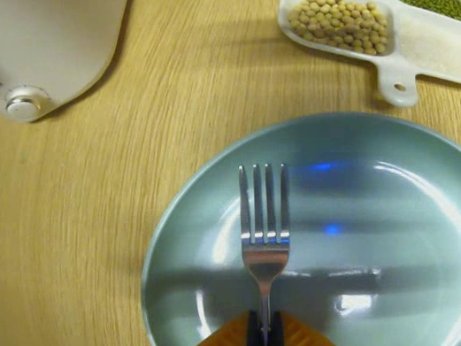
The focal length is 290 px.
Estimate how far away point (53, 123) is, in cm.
19.7
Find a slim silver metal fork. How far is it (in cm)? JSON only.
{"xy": [265, 242], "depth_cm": 14.2}
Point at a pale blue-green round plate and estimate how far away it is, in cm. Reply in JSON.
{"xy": [403, 279], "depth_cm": 14.3}
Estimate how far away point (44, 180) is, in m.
0.191
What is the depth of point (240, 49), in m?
0.180
